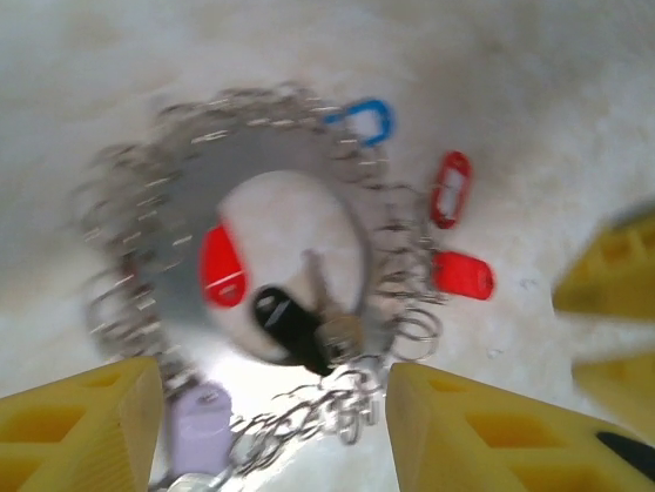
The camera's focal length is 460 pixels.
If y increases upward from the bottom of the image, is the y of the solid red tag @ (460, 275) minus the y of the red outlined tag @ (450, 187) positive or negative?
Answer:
Negative
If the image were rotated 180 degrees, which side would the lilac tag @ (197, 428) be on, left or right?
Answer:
Right
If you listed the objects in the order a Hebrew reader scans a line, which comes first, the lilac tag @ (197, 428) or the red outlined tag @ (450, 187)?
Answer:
The red outlined tag
